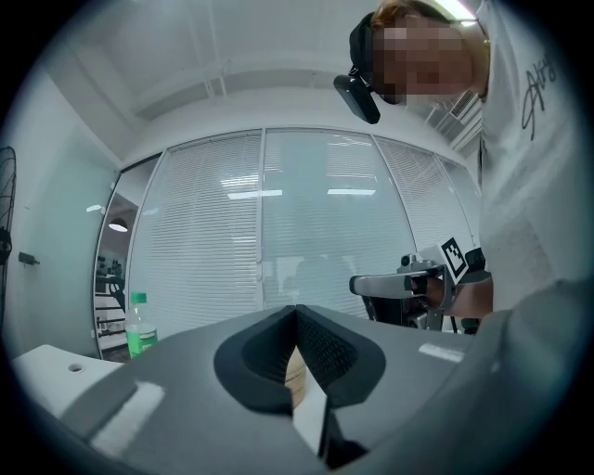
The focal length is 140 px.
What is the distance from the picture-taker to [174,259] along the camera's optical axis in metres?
0.749

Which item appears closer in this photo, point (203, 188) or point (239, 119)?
point (203, 188)

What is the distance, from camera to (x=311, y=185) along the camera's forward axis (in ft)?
3.122

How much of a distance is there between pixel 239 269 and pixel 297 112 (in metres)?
1.656

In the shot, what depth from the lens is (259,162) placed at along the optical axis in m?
0.990

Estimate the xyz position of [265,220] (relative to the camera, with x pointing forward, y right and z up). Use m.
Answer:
(0.854, -0.198, 0.105)

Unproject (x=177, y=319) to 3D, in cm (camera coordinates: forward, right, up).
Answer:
(64.2, -75.4, -51.9)

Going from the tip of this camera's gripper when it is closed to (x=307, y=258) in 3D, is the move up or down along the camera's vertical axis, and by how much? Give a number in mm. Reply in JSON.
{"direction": "down", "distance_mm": 69}

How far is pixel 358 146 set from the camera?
44.72 inches

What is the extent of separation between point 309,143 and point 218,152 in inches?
31.89

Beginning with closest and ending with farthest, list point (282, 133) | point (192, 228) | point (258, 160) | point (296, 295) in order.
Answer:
1. point (296, 295)
2. point (192, 228)
3. point (258, 160)
4. point (282, 133)

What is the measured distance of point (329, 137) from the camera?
1.137 meters

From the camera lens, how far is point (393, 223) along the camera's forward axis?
90.9 cm

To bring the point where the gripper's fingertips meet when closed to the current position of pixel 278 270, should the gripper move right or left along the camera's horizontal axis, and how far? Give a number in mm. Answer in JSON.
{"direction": "left", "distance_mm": 114}

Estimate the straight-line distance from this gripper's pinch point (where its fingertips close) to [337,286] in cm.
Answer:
73.1

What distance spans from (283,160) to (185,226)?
0.877 m

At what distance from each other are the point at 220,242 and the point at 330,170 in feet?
3.088

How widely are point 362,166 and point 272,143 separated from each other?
31.31 inches

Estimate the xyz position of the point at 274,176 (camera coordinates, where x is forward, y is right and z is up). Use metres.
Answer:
(0.956, -0.169, 0.438)

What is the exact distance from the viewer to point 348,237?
854 mm

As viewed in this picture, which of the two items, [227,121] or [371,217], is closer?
[371,217]

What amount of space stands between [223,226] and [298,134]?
104.0cm

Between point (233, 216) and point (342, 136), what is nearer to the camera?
point (233, 216)

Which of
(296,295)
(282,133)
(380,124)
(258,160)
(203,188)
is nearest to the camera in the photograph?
(296,295)

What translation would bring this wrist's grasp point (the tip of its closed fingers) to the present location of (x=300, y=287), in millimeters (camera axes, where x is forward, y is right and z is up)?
(644, 6, -225)

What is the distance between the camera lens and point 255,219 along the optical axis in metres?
0.851

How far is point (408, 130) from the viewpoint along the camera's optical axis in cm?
139.1
